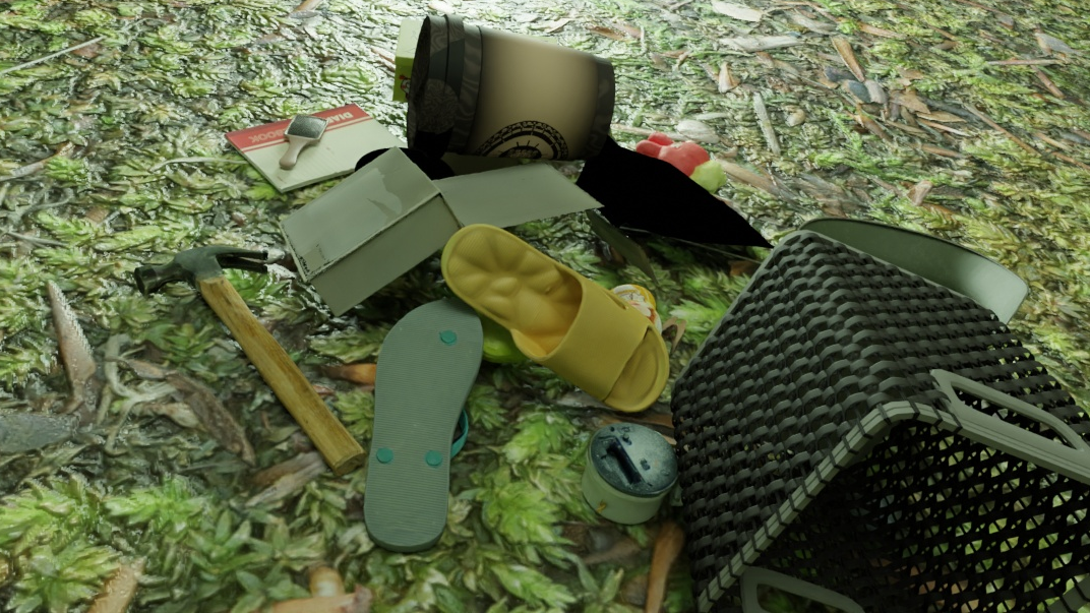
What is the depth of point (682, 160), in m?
1.302
